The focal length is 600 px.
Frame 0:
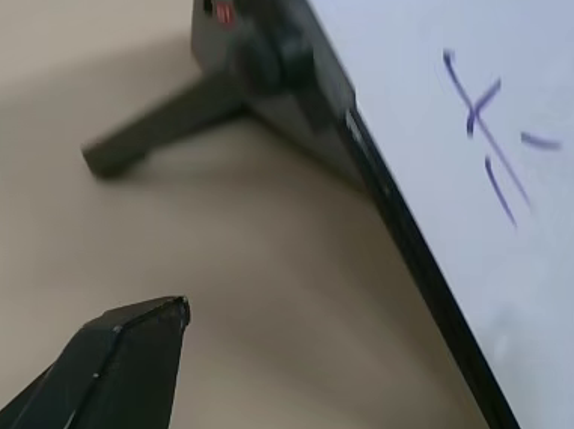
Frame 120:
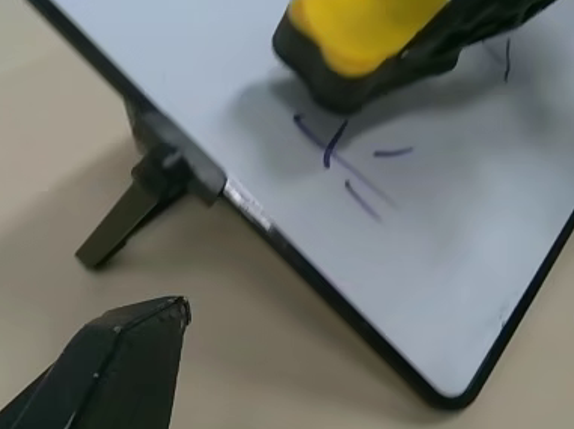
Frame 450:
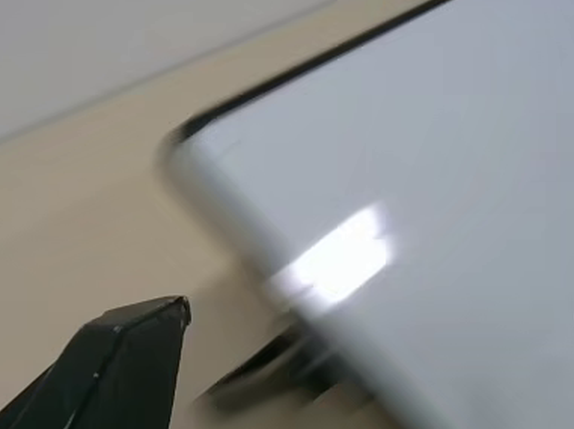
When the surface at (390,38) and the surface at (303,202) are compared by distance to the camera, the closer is the surface at (303,202).
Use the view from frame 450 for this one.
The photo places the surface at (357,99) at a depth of 19.4 cm.
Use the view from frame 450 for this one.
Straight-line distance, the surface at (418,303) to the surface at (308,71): 8.5 cm.
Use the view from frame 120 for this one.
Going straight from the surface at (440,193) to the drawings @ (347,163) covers 3.8 cm.
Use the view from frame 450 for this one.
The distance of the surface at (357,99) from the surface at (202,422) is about 13.8 cm.
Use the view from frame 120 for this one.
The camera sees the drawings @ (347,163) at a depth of 20.7 cm.
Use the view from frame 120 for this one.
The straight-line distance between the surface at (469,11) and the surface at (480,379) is 11.9 cm.
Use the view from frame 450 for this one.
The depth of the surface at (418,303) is 16.3 cm.
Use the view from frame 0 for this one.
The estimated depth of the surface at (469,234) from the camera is 14.9 cm.
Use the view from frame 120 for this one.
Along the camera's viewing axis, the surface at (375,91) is 18.6 cm out.
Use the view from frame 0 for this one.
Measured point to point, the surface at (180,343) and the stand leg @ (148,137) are 9.1 cm apart.
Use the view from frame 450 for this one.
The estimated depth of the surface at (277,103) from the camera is 18.5 cm.
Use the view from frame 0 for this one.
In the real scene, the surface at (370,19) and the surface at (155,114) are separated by 6.4 cm, point to point.
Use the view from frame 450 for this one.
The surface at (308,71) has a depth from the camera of 19.8 cm.
